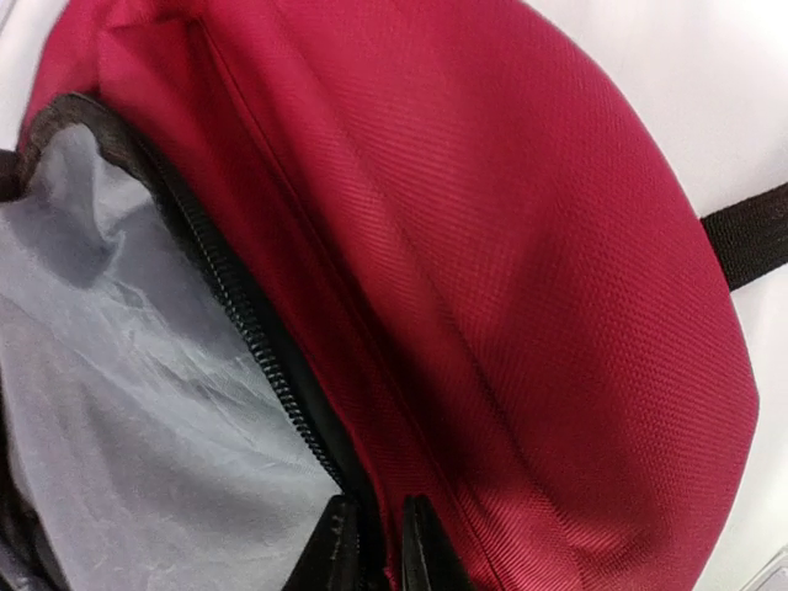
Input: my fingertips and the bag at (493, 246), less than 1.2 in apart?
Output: nope
